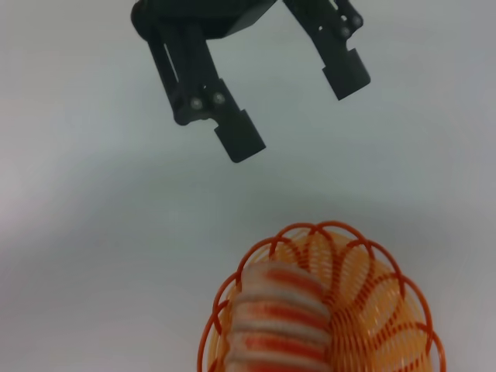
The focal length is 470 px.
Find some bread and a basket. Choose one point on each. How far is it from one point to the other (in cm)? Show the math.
Bread: pixel (271, 318), depth ≈ 26.0 cm
Basket: pixel (376, 291), depth ≈ 28.4 cm
Gap across the image ≈ 6.5 cm
Depth gap = 28.4 - 26.0 = 2.4 cm
Total distance = √(gap across the image² + depth gap²) = √(6.5² + 2.4²) = 6.9 cm
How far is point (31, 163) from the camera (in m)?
0.35
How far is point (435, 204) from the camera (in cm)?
34.3
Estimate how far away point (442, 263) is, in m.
0.32
